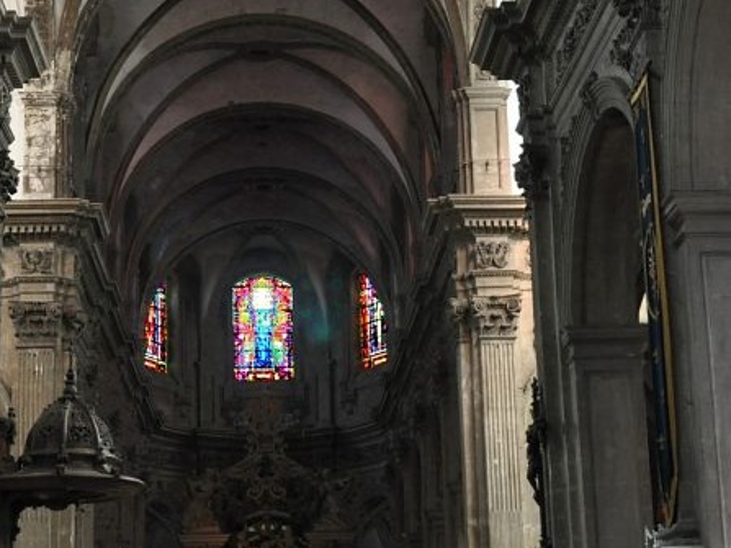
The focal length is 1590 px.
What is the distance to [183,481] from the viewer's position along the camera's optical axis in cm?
4520

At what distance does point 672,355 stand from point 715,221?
1222mm

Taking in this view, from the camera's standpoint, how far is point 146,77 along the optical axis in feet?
116

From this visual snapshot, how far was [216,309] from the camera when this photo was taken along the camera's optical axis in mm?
48432

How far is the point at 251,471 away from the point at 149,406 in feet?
10.9

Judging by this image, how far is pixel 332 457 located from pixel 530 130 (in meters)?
27.7

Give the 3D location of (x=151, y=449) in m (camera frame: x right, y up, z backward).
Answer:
(-5.97, -4.88, -43.94)

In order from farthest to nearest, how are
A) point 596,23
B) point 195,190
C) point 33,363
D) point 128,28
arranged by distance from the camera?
point 195,190
point 128,28
point 33,363
point 596,23

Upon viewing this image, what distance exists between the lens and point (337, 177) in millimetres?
42099

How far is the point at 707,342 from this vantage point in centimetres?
1350

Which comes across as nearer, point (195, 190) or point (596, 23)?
point (596, 23)

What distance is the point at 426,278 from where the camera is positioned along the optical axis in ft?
104

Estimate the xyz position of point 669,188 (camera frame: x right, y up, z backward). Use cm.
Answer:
(263, 73, -1403)

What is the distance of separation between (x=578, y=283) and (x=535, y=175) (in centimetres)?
186

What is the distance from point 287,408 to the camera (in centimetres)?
4778

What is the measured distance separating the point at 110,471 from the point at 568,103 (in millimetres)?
6956

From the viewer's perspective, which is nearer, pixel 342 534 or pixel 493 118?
pixel 493 118

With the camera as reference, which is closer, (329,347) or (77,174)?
(77,174)

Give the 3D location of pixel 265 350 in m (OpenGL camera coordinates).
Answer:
(-3.05, -2.35, -48.50)

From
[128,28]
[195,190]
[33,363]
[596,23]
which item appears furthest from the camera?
[195,190]

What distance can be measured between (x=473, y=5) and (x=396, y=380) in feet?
47.6

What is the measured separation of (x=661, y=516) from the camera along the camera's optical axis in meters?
14.5

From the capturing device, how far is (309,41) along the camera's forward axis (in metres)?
34.9
